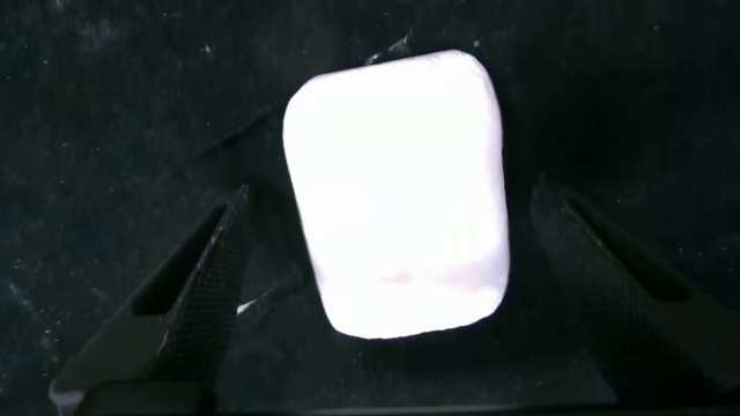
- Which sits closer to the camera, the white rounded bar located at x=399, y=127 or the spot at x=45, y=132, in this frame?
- the white rounded bar located at x=399, y=127
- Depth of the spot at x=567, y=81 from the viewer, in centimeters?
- 11.2 centimeters
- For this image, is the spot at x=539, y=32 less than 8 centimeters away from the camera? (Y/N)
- N
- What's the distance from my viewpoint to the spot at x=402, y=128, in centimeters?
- 9.8 centimeters
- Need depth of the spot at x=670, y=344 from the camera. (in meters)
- 0.065 meters
